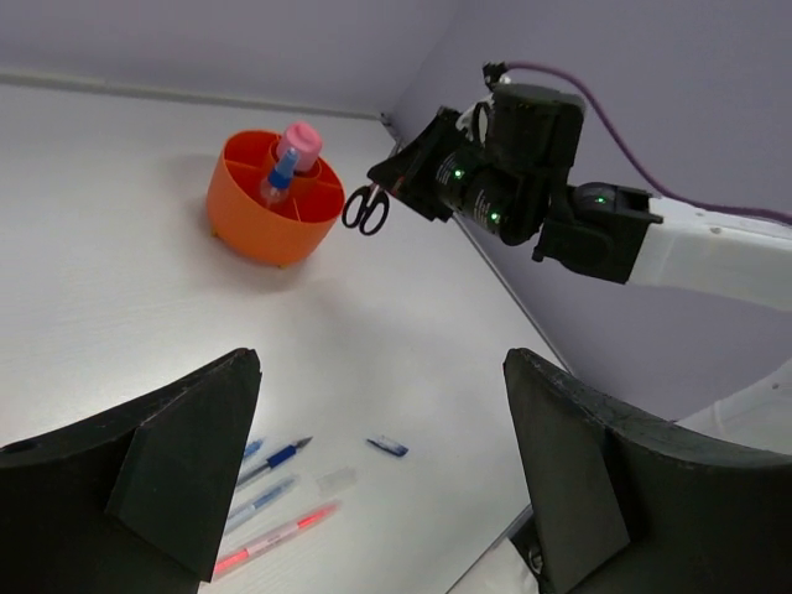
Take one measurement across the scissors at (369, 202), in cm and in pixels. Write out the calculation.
Actual span ~ 5.2 cm
Edge pixels: (357, 228), (378, 186)
Apparent span = sqrt((378 - 357)**2 + (228 - 186)**2) = 47 px
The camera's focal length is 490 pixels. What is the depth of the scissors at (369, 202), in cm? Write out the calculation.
Depth = focal length * actual span / apparent span = 490 * 5.2 / 47 = 54.2 cm
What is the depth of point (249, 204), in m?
0.500
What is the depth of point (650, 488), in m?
0.064
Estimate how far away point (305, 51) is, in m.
0.770
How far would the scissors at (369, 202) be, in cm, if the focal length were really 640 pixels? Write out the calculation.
Depth = focal length * actual span / apparent span = 640 * 5.2 / 47 = 70.8 cm
